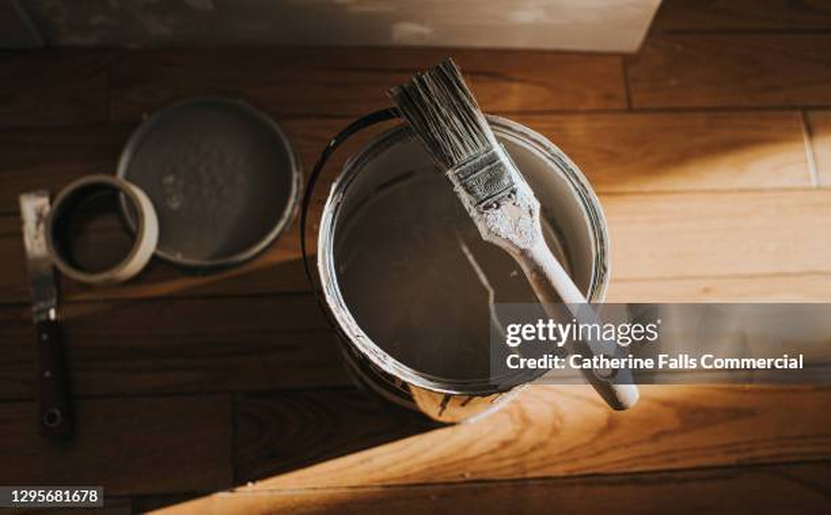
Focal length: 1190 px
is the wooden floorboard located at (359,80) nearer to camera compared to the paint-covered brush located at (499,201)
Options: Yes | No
No
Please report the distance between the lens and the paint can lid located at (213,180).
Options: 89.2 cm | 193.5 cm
89.2 cm
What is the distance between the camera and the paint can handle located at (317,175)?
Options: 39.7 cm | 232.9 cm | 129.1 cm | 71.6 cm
71.6 cm
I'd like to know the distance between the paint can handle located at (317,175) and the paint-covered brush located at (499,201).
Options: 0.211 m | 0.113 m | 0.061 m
0.113 m
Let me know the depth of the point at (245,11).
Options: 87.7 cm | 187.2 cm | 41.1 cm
87.7 cm
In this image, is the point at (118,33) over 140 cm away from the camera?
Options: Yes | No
No
